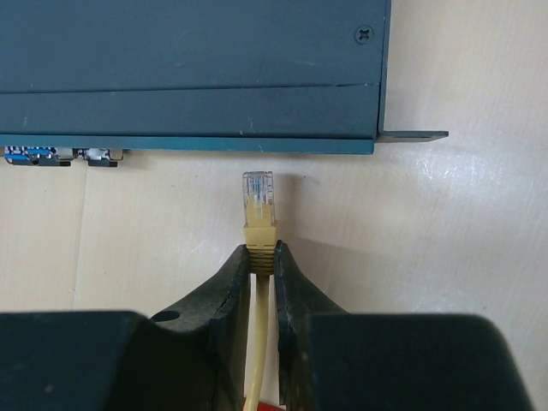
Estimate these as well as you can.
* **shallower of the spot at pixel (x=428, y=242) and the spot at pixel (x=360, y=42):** spot at pixel (x=360, y=42)
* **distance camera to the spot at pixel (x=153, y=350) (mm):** 40
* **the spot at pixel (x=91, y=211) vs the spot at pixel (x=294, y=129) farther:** spot at pixel (x=91, y=211)
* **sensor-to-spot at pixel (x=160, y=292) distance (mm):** 177
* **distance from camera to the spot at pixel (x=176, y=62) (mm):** 112
